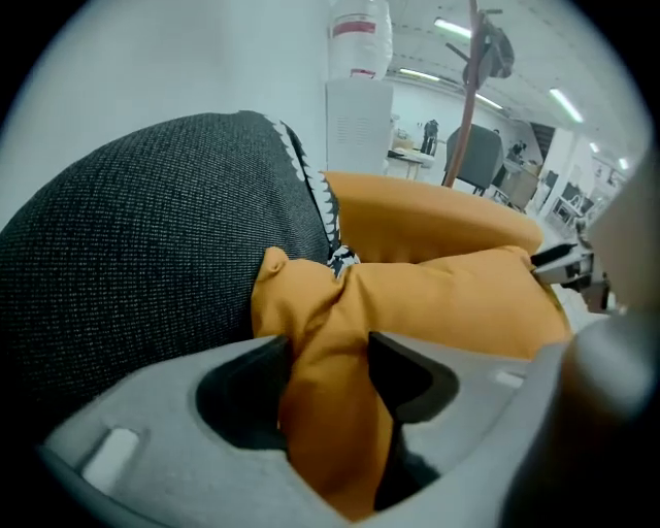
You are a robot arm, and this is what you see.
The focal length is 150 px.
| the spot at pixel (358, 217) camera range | 27.2 cm |
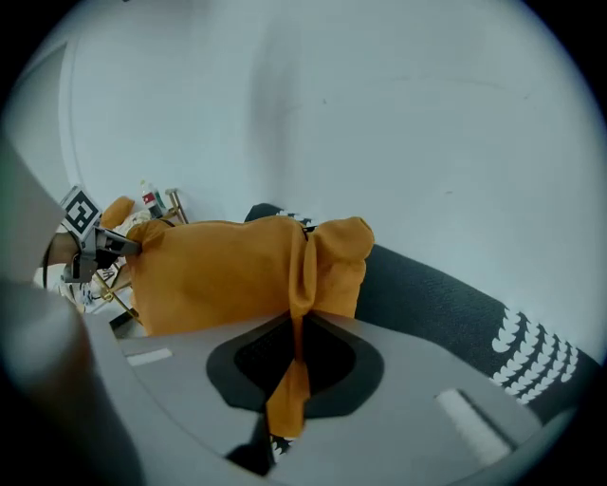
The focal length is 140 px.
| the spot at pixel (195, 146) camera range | 75.2 cm |
